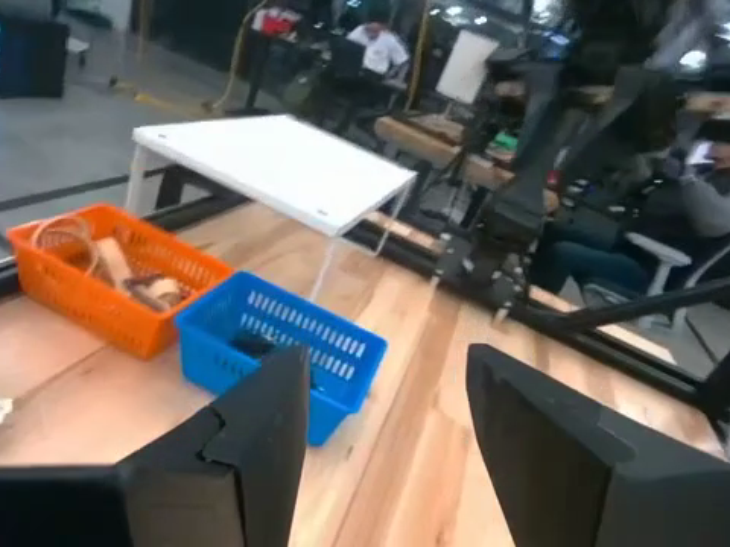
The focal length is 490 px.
What is the Euclidean distance between the point at (x=20, y=208) and the point at (x=140, y=252), in m?
2.08 metres
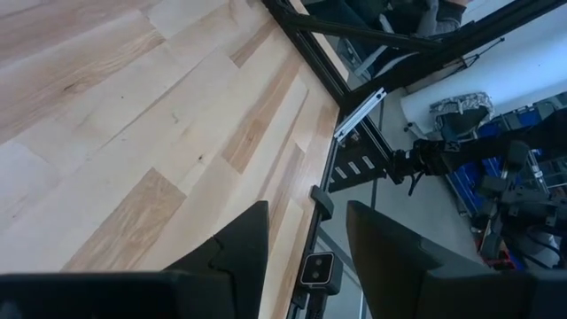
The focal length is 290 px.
What is the Euclidean distance between the point at (x=407, y=75) and the point at (x=161, y=84), in m?
0.49 metres
